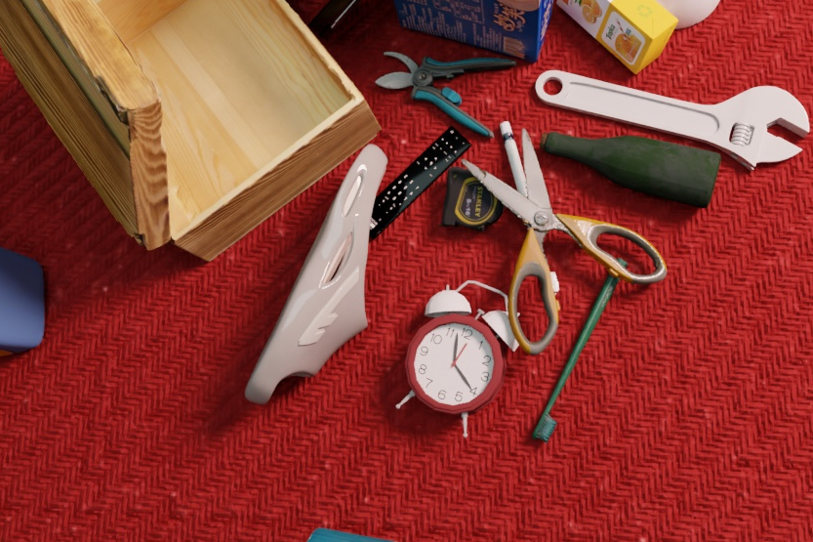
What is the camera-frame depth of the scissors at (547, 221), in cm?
85.2
